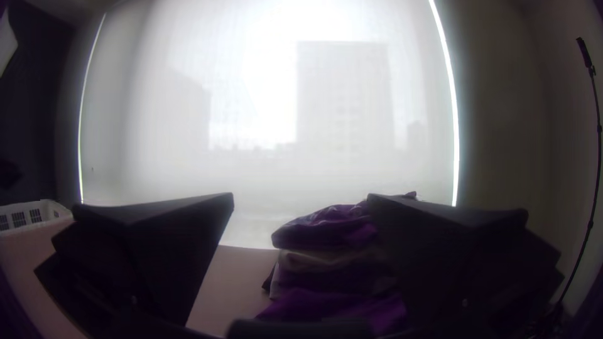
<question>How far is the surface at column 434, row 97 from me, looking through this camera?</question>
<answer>around 696 millimetres</answer>
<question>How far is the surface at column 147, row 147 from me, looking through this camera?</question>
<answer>around 714 millimetres</answer>
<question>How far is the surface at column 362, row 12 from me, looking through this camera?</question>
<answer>around 720 millimetres</answer>
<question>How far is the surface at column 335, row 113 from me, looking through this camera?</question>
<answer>around 704 millimetres</answer>
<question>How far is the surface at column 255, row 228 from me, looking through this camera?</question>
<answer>around 685 millimetres</answer>
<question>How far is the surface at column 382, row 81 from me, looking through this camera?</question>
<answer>around 705 millimetres</answer>
